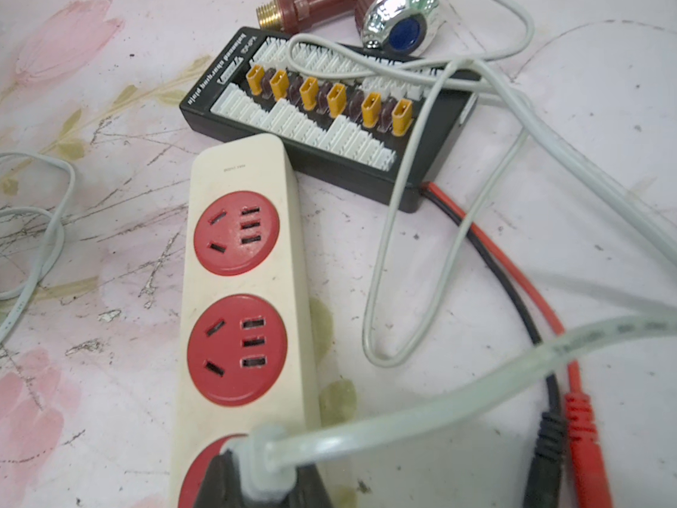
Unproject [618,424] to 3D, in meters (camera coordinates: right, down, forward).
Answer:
(0.084, 0.049, 0.146)

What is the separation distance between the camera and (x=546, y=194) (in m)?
0.184

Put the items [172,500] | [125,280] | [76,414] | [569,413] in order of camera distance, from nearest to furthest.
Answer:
1. [172,500]
2. [569,413]
3. [76,414]
4. [125,280]

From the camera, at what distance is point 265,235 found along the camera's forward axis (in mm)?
155

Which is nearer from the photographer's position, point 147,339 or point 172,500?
point 172,500

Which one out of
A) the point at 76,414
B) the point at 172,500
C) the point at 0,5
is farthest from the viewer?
the point at 0,5

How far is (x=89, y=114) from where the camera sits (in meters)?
0.257

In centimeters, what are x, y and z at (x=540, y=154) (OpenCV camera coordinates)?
(8.3, -4.0, 19.3)

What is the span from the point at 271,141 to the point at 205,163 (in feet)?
0.106

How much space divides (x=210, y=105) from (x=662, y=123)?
0.202m

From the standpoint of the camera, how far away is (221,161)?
0.585 ft

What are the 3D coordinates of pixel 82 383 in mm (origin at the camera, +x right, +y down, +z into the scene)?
(-120, 57, 169)

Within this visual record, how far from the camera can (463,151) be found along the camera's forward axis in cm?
19.9

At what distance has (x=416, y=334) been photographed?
0.163 meters

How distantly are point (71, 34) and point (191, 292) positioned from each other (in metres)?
0.308

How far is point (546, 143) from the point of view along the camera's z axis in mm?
188

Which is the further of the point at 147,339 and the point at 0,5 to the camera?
the point at 0,5

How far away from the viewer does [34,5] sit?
1.153ft

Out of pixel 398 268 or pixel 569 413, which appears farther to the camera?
pixel 398 268

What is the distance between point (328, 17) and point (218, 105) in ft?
0.301

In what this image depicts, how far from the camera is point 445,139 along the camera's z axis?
0.596ft

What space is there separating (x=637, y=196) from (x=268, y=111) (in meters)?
0.161

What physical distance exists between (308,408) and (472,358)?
0.064 metres
